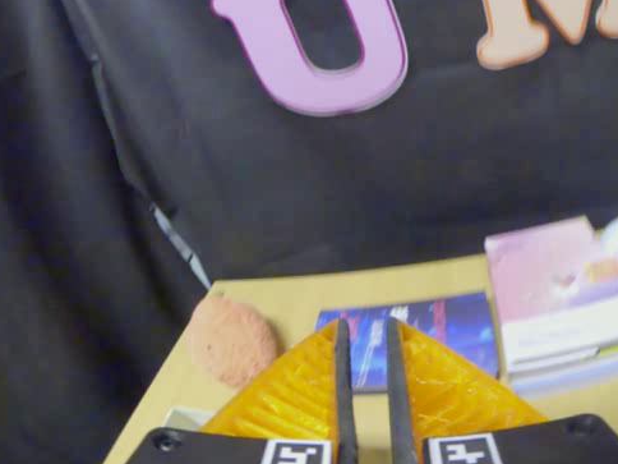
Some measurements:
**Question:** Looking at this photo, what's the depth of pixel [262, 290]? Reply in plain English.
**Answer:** 31.1 in, roughly.

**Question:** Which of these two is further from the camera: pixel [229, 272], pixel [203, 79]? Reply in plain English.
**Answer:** Pixel [229, 272] is further.

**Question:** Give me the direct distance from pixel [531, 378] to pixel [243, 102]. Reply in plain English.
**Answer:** Just about 26.4 in.

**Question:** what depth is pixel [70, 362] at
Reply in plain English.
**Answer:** Pixel [70, 362] sits about 25.1 in away.

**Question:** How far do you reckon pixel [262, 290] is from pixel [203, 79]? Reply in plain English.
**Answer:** My estimate is 18.1 in.

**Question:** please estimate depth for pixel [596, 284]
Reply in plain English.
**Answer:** 16.9 in or so.

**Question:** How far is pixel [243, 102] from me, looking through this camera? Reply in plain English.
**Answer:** The camera is 28.1 in from pixel [243, 102].

